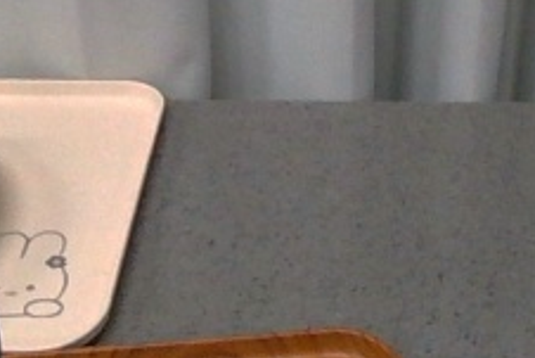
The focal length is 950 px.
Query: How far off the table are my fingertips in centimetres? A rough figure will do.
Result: 28
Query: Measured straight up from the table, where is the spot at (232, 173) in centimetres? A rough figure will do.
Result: 0
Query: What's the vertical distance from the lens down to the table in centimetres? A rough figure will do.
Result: 35
